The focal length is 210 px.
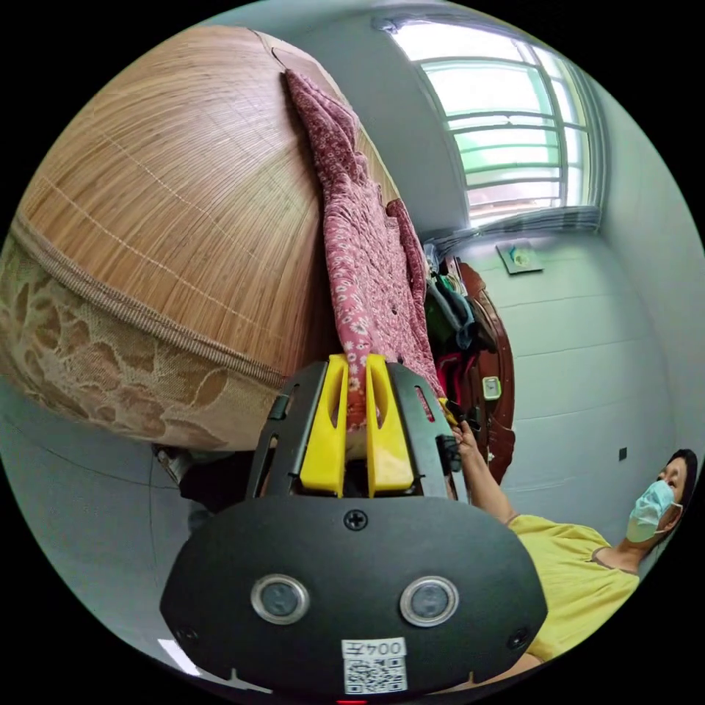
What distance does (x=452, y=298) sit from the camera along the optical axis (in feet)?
3.602

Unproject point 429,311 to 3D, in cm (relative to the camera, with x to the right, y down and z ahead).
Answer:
(41.3, -27.0, 109.9)

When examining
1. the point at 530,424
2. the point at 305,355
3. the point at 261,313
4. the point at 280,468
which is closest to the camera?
the point at 280,468

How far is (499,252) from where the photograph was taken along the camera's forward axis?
204.1cm

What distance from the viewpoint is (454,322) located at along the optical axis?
1100 millimetres

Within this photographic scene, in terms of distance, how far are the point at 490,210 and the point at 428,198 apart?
95.6cm

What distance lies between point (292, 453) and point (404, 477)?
0.040 meters

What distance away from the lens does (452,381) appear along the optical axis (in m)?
1.263

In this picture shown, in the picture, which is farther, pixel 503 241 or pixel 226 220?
pixel 503 241

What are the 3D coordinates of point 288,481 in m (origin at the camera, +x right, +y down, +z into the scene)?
(-0.022, 0.040, 0.061)

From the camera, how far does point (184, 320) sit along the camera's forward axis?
0.114 m

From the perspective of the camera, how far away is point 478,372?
5.079 feet

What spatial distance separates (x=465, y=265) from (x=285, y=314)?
8.796 ft

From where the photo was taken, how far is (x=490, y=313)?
5.965 feet

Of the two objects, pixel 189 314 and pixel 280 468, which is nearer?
pixel 280 468

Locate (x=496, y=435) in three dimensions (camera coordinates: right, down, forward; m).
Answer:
(1.142, 0.601, 1.388)

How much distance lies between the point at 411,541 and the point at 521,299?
2.557m

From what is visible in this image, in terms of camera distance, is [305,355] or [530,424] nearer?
[305,355]

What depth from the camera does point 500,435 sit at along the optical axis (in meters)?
1.379

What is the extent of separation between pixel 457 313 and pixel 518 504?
1.656 metres

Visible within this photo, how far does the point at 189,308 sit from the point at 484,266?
112.10 inches

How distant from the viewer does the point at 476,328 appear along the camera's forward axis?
1136 millimetres

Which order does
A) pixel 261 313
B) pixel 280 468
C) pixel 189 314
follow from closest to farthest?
pixel 280 468 < pixel 189 314 < pixel 261 313
